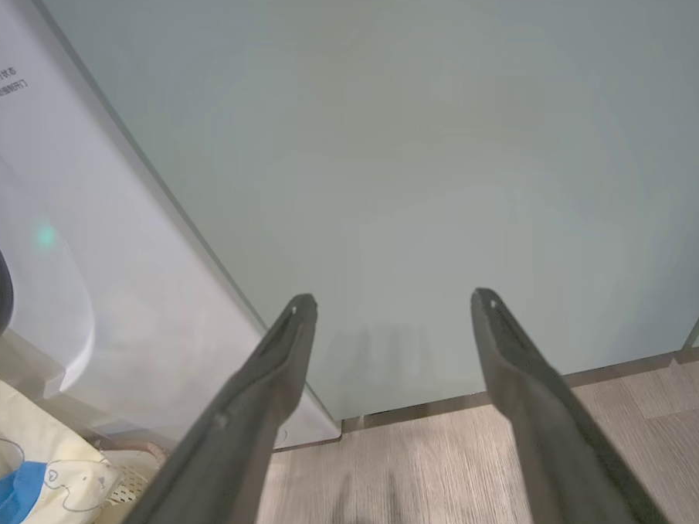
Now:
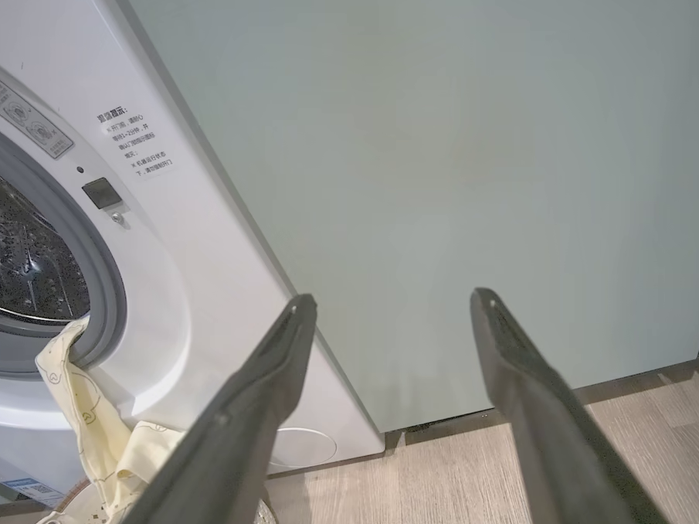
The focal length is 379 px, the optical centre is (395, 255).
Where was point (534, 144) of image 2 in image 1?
[545, 89]
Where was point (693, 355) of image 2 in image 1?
[678, 346]
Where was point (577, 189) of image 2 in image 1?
[589, 155]
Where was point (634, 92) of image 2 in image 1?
[682, 27]
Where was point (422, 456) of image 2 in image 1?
[381, 441]
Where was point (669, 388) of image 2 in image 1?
[645, 376]
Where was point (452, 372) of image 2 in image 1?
[418, 360]
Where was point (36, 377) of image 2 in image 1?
out of view
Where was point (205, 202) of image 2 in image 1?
[86, 146]
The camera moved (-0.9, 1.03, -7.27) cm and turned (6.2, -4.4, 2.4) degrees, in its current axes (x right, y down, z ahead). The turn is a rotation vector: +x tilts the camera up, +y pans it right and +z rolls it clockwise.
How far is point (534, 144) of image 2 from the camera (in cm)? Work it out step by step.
Same point in image 1: (545, 89)
Lens distortion: small
With the camera's turn undone = (545, 89) rotated by (-6.2, 4.4, -2.4) degrees = (566, 125)
Parallax in x = 566 - 534 = 32 px
Pixels from centre = 566 - 395 = 171 px
Depth = (focal length * move right - pixels from centre * move ahead) / parallax = (379 * (-0.9) - 171 * (-7.27)) / 32 = (-341.1 - (-1243.17)) / 32 = 902.07 / 32 = 28.2 cm
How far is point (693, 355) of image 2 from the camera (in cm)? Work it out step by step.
Same point in image 1: (678, 346)
Lens distortion: too large to triangulate
Depth by eye ~ 46.2 cm
